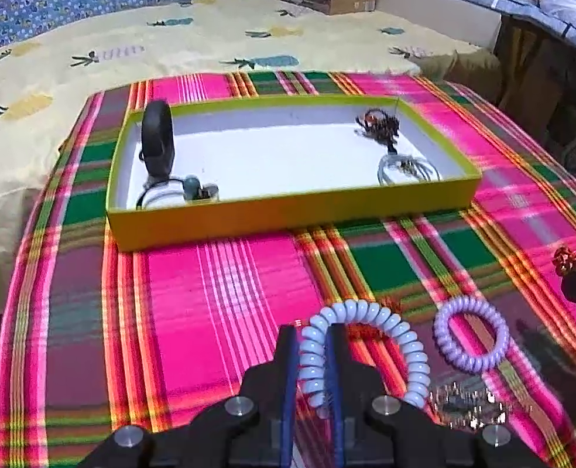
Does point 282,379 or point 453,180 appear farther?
point 453,180

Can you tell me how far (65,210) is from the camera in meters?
0.242

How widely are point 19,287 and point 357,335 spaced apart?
218 millimetres

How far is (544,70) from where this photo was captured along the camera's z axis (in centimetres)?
94.7

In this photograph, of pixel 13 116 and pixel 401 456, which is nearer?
pixel 401 456

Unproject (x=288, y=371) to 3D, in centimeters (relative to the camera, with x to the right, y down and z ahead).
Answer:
(0.0, 3.7, 9.2)

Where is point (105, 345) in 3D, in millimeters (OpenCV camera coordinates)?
(-100, 59, 170)

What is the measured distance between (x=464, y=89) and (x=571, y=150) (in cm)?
99.6

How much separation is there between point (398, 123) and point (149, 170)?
23.6 centimetres

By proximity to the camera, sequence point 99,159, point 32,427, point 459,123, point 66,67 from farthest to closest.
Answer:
point 66,67
point 459,123
point 99,159
point 32,427

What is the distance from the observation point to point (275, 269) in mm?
219

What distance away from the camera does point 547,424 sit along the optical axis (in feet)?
0.473

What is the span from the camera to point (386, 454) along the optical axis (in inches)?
2.45

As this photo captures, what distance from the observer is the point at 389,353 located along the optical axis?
18.2cm

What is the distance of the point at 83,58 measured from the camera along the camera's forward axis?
2.452 feet

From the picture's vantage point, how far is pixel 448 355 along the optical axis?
17.9 centimetres

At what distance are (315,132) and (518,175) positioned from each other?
0.755 ft

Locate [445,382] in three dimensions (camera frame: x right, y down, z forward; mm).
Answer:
(84, 81, 170)

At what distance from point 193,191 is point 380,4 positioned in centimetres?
161.7

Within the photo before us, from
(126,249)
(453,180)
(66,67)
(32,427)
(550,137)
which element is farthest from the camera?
(550,137)

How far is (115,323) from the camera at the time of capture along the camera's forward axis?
0.181 metres

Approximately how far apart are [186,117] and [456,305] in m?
0.278

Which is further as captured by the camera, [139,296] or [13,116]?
[13,116]
